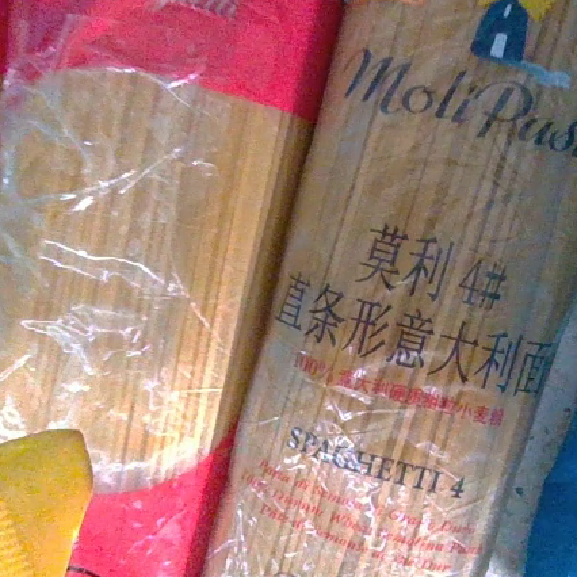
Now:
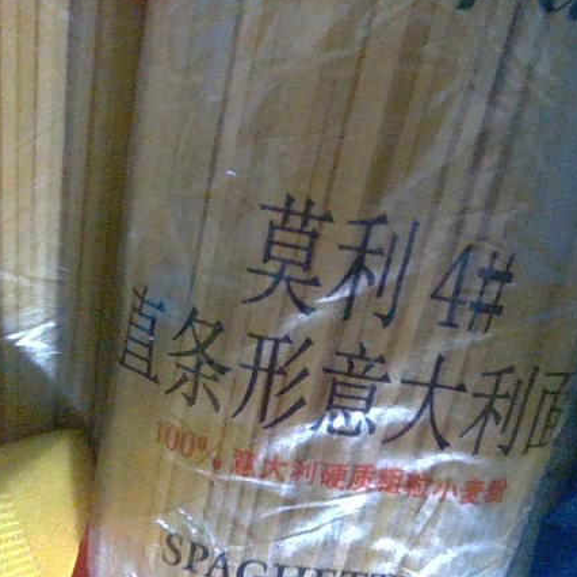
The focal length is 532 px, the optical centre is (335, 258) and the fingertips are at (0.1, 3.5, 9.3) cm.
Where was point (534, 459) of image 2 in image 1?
[521, 400]
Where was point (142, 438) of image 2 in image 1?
[285, 364]
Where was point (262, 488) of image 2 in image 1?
[354, 396]
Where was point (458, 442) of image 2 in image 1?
[473, 378]
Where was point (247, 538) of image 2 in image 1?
[341, 430]
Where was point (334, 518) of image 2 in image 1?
[395, 422]
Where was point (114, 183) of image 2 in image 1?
[281, 226]
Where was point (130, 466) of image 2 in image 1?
[274, 384]
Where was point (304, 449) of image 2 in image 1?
[381, 372]
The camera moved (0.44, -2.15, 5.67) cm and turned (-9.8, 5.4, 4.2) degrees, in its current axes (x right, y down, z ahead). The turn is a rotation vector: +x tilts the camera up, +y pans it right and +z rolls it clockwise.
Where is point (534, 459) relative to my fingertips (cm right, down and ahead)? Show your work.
Match in image 1: (521, 400)
Lens distortion: small
With the camera's turn undone = (521, 400) rotated by (9.8, -5.4, -4.2) degrees = (468, 292)
Parallax in y = 292 - 459 = -167 px
Pixels from centre = 292 - 258 = 34 px
Depth = (focal length * move down - pixels from centre * move ahead) / parallax = (532 * (-2.15) - 34 * 5.67) / (-167) = (-1143.8 - 192.78) / (-167) = -1336.58 / (-167) = 8.0 cm
Right of the camera = (x - centre x) * depth / focal length = (534 - 335) * 8.0 / 532 = 3.0 cm
Down from the camera = (y - centre y) * depth / focal length = (459 - 258) * 8.0 / 532 = 3.0 cm
Offset = (right, down, depth) - fingertips = (3.0, 3.0, 8.0) - (0.1, 3.5, 9.3) = (2.9, -0.5, -1.3) cm
Would the fingertips close on that exact spot? maybe
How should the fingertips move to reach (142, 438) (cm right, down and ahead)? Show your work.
Match in image 1: (285, 364)
Lens distortion: small
With the camera's turn undone = (285, 364) rotated by (9.8, -5.4, -4.2) degrees = (240, 278)
Parallax in y = 278 - 438 = -160 px
Pixels from centre = 278 - 258 = 20 px
Depth = (focal length * move down - pixels from centre * move ahead) / parallax = (532 * (-2.15) - 20 * 5.67) / (-160) = (-1143.8 - 113.4) / (-160) = -1257.2 / (-160) = 7.9 cm
Right of the camera = (x - centre x) * depth / focal length = (142 - 335) * 7.9 / 532 = -2.9 cm
Down from the camera = (y - centre y) * depth / focal length = (438 - 258) * 7.9 / 532 = 2.7 cm
Offset = (right, down, depth) - fingertips = (-2.9, 2.7, 7.9) - (0.1, 3.5, 9.3) = (-3.0, -0.8, -1.4) cm
Would the fingertips close on that exact spot? maybe
